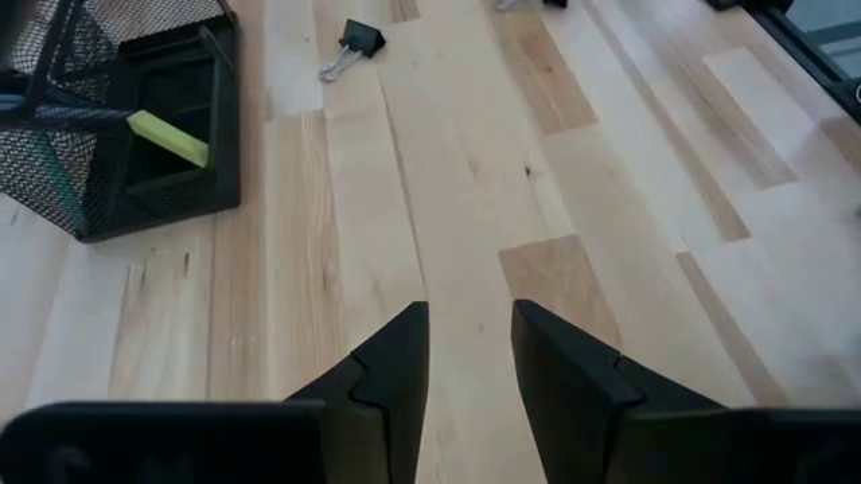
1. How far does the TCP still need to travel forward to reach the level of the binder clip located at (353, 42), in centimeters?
Approx. 27.9 cm
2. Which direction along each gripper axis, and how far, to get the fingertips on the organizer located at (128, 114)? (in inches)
Left: 7.9 in, then up: 1.6 in, then forward: 7.2 in
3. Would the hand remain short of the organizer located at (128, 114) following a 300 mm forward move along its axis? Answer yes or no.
No
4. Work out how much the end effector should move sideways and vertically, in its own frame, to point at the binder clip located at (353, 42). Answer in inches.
Left: 2.9 in, then up: 3.5 in
